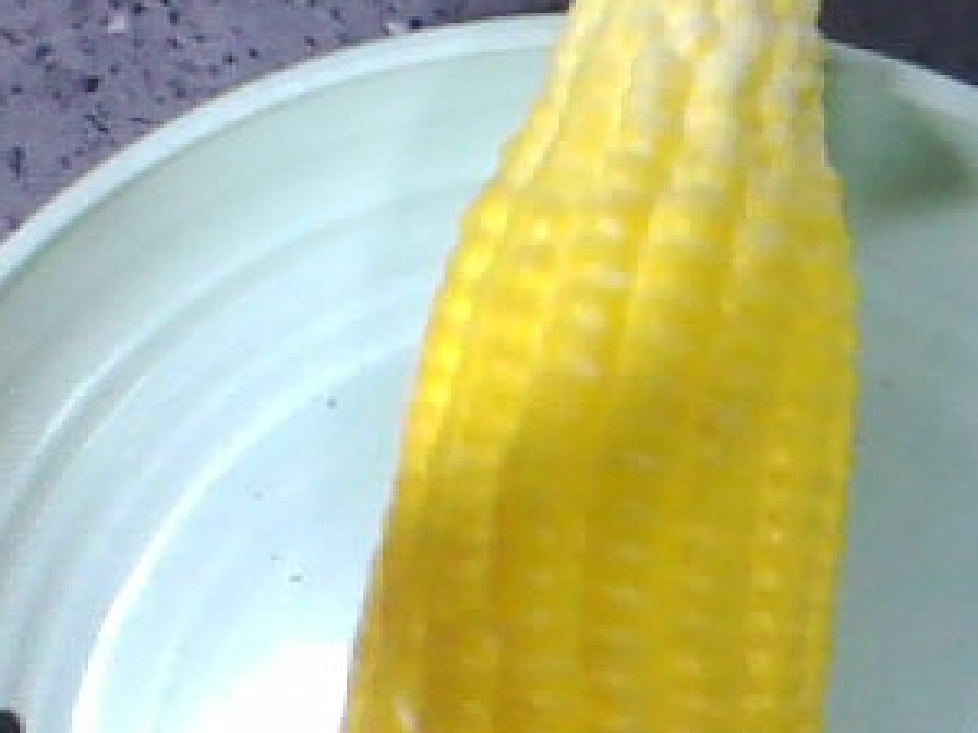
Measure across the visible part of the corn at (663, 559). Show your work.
Actual size ≈ 4.1 cm
Edges: (386, 520), (833, 583)
Size in pixels = sqrt((833 - 386)^2 + (583 - 520)^2) = 451 px
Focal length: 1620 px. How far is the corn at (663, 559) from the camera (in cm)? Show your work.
Depth = focal length * actual size / size in pixels = 1620 * 4.1 / 451 = 14.7 cm
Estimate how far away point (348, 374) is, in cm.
19.5
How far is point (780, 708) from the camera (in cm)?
14.4
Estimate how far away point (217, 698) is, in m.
0.204
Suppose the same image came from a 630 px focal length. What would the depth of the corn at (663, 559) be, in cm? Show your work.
Depth = focal length * actual size / size in pixels = 630 * 4.1 / 451 = 5.7 cm
